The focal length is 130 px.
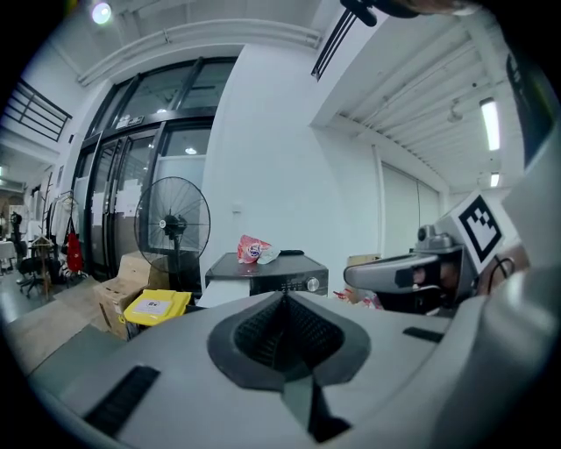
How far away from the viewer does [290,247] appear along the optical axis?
1.380m

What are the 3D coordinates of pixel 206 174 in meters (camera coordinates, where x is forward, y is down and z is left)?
(1.211, -0.515, 0.774)

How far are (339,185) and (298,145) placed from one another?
27.57 inches

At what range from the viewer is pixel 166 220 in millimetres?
863

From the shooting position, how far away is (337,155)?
1535mm

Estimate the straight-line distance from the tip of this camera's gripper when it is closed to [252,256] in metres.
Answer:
0.663

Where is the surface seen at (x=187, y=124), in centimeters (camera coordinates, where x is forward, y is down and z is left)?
(145.5, -150.8, 142.2)

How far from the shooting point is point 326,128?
1519 millimetres

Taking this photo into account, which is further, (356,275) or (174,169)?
(174,169)

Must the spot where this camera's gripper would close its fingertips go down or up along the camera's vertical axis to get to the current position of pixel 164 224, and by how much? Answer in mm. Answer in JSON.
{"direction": "up", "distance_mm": 58}

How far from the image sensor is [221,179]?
1.247 m

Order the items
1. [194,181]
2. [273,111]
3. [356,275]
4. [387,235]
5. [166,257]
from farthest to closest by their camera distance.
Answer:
[387,235], [194,181], [273,111], [166,257], [356,275]

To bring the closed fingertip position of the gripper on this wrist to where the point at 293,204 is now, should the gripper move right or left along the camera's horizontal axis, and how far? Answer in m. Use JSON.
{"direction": "right", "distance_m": 0.118}

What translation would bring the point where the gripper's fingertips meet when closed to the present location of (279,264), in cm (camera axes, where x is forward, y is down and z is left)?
(61.6, 17.1, 2.1)

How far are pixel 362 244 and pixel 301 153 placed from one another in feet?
4.533

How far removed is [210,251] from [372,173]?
2336 millimetres

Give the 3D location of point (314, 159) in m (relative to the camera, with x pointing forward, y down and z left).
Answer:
(1.460, -0.785, -0.392)

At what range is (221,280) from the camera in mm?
529

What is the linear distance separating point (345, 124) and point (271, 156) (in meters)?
1.265

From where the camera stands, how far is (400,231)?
184.2 cm

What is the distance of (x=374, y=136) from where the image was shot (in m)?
1.625

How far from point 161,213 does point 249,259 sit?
91.4cm

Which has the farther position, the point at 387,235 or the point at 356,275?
the point at 387,235

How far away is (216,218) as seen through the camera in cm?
123.6

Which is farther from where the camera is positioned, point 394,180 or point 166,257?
point 394,180

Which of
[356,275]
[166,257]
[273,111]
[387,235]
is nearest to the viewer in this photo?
[356,275]

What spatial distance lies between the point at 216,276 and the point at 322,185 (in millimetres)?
1395
